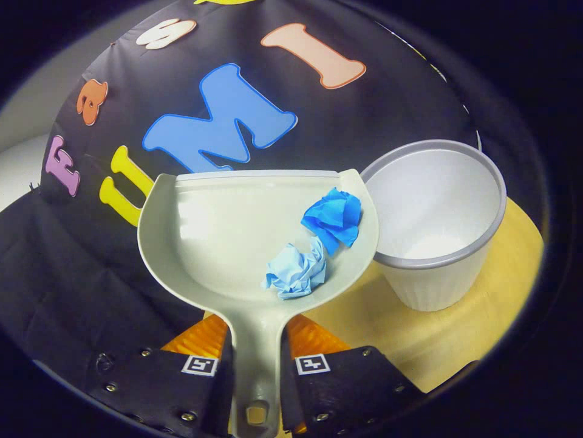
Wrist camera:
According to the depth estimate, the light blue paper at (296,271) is 6 inches from the camera.
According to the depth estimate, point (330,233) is 7 inches from the camera.
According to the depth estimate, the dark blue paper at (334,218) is 6 inches from the camera.
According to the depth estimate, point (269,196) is 7 inches from the camera.
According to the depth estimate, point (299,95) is 17 inches from the camera.
